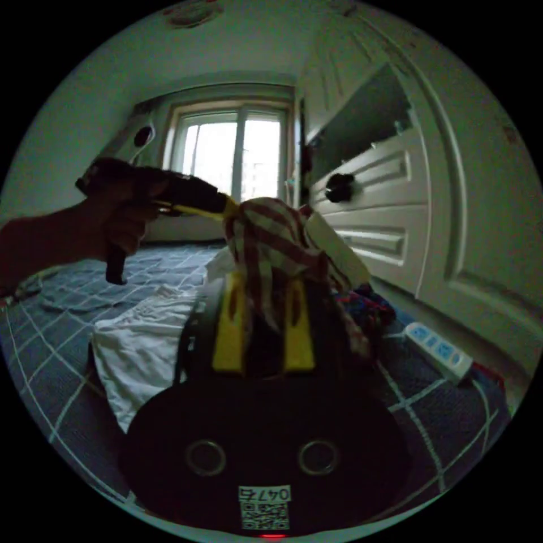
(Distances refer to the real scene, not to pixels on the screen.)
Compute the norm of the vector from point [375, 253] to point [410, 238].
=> 18.3 centimetres
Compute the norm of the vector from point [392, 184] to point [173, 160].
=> 269.2 centimetres
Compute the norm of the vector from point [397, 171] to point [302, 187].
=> 99.3 centimetres
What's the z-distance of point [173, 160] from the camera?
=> 174.0 centimetres
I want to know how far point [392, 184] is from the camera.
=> 42.2 centimetres
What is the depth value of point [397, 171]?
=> 38.2 centimetres
